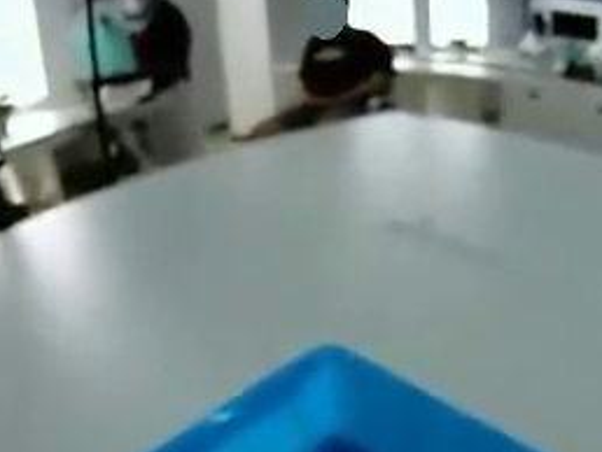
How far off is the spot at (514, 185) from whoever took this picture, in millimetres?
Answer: Approximately 621 mm
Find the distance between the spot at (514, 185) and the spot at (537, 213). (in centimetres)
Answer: Approximately 10.1 cm
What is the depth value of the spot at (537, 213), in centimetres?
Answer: Approximately 52.9 cm
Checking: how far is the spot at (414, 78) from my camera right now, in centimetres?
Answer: Approximately 321.2 cm
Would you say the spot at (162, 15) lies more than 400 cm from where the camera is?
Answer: Nope
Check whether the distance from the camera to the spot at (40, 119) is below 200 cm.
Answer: Nope
